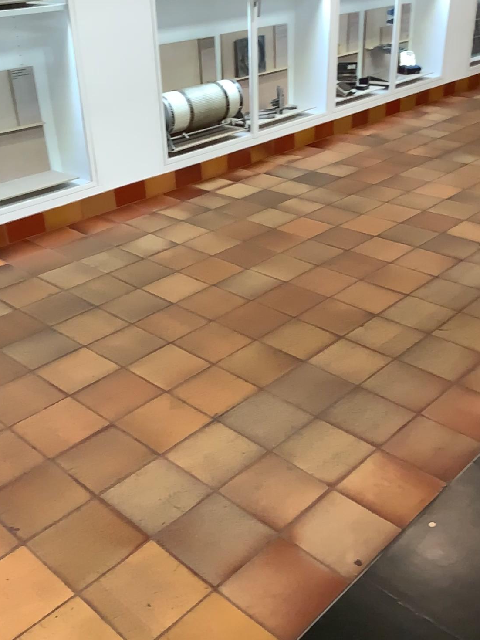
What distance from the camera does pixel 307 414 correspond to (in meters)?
2.42

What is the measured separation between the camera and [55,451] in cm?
226

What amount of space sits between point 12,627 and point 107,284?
1.93 metres

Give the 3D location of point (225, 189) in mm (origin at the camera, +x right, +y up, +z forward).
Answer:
(-96, 860, 4600)

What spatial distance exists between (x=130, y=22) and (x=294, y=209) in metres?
1.44

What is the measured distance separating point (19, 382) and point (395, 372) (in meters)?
1.42

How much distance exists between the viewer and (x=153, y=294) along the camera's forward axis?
3261mm

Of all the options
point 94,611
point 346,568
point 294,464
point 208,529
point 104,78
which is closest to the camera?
point 94,611

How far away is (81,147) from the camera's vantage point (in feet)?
13.3

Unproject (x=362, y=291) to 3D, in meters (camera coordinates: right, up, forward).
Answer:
(0.57, 0.13, 3.23)

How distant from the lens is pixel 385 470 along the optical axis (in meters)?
2.15

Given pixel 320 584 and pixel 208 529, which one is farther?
pixel 208 529

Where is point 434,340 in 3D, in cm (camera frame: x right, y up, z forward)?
(79, -8, 282)

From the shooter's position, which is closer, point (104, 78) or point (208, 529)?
point (208, 529)

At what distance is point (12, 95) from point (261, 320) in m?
2.21

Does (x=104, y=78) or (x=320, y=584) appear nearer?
(x=320, y=584)

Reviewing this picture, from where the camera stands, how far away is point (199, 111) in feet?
15.6

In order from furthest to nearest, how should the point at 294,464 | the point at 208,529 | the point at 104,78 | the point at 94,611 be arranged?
the point at 104,78, the point at 294,464, the point at 208,529, the point at 94,611

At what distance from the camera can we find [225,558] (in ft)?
6.06

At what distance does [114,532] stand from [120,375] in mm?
814

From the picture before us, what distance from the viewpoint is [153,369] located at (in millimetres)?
2687

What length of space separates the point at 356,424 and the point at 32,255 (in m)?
2.14

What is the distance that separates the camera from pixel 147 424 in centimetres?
238
